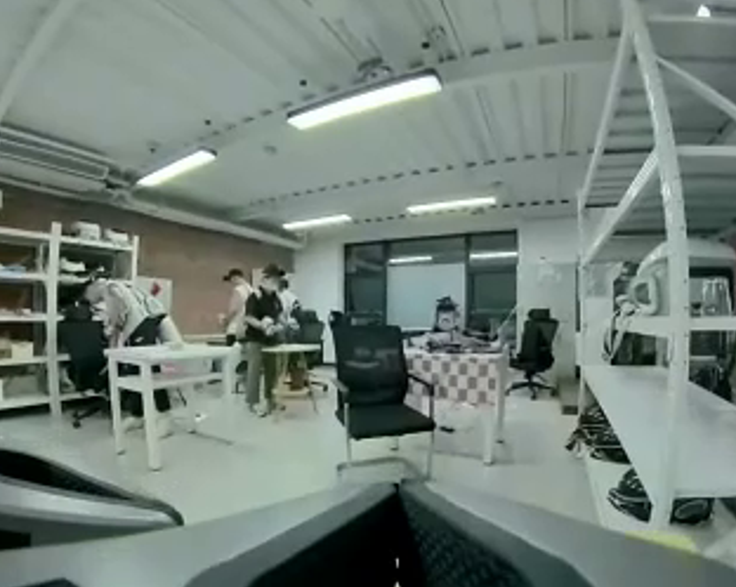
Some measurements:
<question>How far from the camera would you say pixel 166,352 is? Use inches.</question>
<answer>93.5 inches</answer>
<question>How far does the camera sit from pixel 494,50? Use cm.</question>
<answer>215.6 centimeters</answer>
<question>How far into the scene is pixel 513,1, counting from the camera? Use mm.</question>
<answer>1685 millimeters</answer>
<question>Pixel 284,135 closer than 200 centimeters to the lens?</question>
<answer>no</answer>
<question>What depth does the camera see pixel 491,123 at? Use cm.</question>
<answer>314.0 centimeters</answer>
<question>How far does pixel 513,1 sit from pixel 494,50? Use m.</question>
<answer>0.474 meters</answer>
